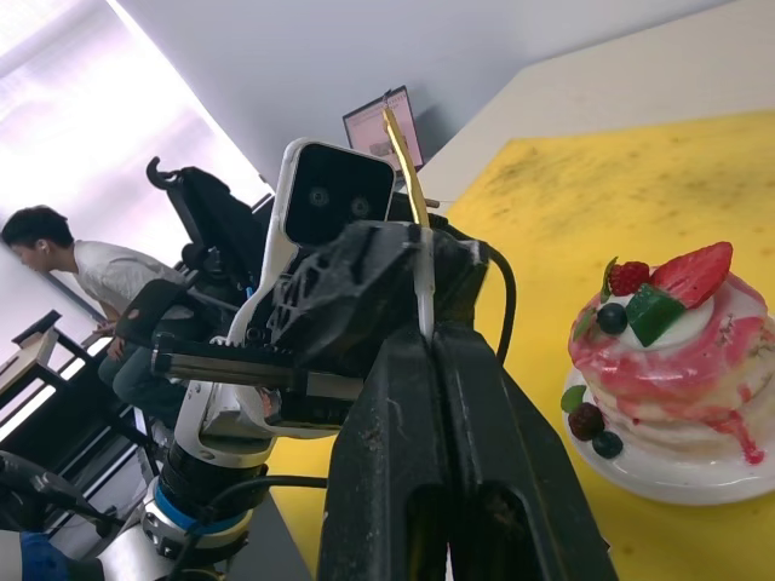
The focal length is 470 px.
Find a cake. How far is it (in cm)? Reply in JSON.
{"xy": [671, 347], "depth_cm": 19.7}
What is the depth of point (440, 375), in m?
0.078
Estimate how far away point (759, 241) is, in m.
0.294
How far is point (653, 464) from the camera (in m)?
0.225
